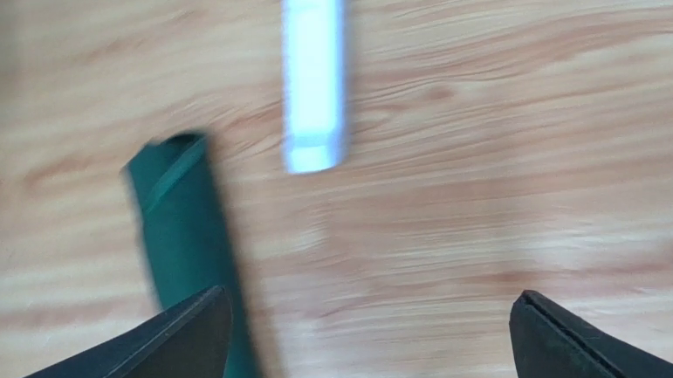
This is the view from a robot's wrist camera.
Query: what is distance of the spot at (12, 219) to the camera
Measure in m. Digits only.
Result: 0.400
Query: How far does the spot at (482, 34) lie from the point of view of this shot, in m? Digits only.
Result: 0.332
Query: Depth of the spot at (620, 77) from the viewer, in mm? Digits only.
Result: 307
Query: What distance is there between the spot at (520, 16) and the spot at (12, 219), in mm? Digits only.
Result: 359
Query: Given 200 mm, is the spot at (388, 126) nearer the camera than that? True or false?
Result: False.
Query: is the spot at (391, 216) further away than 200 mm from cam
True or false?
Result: True.
